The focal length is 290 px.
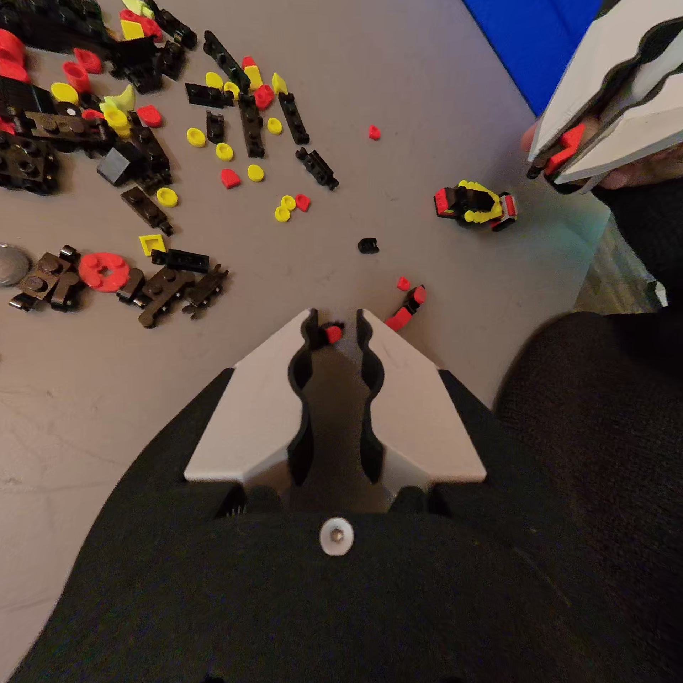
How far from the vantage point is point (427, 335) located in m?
0.193

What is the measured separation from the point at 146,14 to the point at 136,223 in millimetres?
102

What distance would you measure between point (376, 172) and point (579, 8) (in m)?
0.252

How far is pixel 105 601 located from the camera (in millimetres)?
46

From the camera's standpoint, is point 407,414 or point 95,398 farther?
point 95,398

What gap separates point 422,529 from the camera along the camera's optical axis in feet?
0.168

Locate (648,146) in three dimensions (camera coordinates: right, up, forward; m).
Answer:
(0.121, 0.077, 0.113)

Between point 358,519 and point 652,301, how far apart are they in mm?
3555

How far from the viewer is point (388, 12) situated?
22.3 centimetres

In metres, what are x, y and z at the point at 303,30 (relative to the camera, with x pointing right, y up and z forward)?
(-0.024, 0.197, 0.181)

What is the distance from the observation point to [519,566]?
4.7 centimetres

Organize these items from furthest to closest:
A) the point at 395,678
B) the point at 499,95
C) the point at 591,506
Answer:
the point at 499,95 → the point at 591,506 → the point at 395,678

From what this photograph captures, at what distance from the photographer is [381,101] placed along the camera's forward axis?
0.206 meters

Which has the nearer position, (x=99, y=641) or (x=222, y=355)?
(x=99, y=641)

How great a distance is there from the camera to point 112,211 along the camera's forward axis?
0.119m

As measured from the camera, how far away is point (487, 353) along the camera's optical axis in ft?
0.718

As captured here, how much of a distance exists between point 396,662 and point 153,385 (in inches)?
4.65

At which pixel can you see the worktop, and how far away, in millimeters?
(406, 92), 220 millimeters
